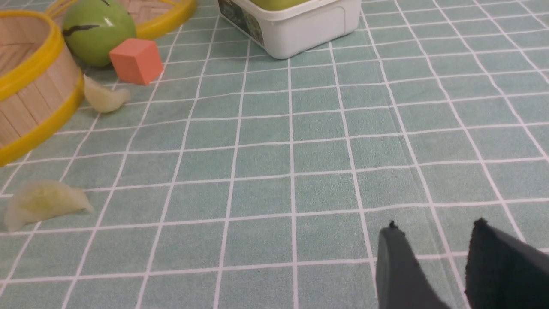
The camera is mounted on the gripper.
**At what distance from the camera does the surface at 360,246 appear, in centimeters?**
The z-distance from the camera to the surface at 360,246 is 26.6 cm.

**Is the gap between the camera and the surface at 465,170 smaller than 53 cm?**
yes

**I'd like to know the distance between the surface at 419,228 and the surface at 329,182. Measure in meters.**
The segment joining the surface at 419,228 and the surface at 329,182 has a length of 0.076 m.

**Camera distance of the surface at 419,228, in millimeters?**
The surface at 419,228 appears at a camera distance of 272 mm.

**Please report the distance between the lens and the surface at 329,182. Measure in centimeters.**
In this image, the depth of the surface at 329,182 is roughly 31.3 cm.

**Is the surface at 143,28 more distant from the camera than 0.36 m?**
yes

